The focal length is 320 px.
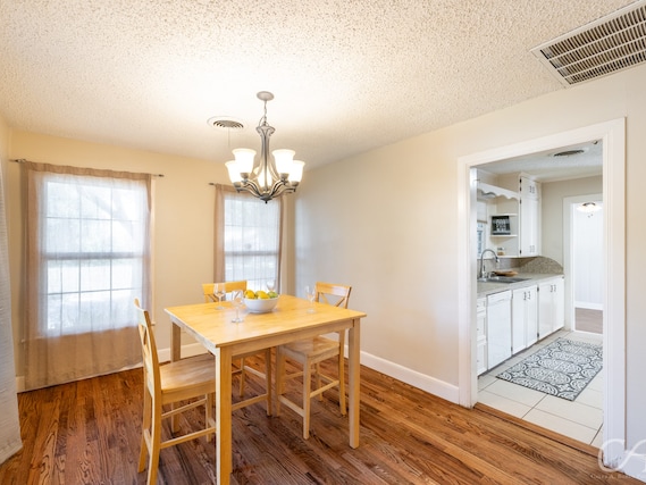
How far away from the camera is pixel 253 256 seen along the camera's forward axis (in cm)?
413

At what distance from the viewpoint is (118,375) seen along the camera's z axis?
3.18m

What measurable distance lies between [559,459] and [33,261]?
4.32 meters

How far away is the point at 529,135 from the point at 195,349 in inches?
154

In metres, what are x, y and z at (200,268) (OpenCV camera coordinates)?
(-1.49, 0.32, 3.78)

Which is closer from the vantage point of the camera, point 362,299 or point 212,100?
point 212,100

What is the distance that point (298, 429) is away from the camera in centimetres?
230

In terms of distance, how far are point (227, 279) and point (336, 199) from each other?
1.69 metres

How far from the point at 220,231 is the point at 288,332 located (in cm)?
232

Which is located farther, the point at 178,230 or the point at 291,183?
the point at 178,230

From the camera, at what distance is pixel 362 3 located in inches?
54.0

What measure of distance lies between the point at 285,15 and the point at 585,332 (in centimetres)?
577

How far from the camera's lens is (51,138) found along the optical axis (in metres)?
2.92

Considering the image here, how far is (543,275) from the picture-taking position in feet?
15.4

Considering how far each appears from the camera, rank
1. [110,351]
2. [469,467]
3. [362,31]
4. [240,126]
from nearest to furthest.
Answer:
[362,31]
[469,467]
[240,126]
[110,351]

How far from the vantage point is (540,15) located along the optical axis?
4.83ft

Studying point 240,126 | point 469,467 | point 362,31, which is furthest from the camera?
point 240,126

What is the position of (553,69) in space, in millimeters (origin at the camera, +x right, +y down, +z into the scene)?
(1352, -1015, 1906)

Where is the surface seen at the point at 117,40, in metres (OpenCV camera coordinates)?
(-1.04, -1.02, 1.56)

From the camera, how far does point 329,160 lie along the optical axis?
12.8ft

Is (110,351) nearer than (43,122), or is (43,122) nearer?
(43,122)

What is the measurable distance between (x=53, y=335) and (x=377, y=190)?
11.4ft

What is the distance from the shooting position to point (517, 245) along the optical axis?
4.43 metres
